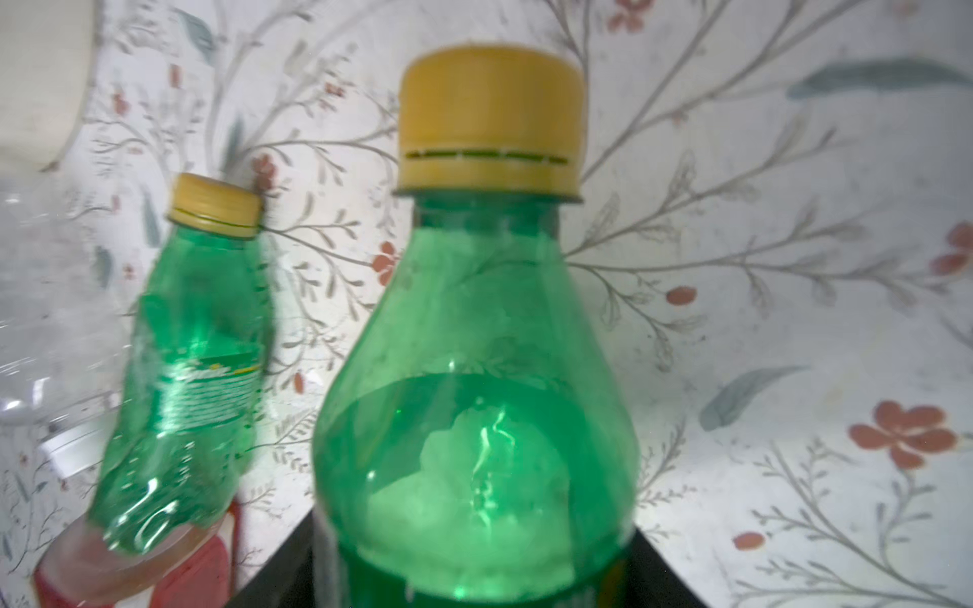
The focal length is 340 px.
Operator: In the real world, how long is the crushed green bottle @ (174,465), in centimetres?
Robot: 15.8 cm
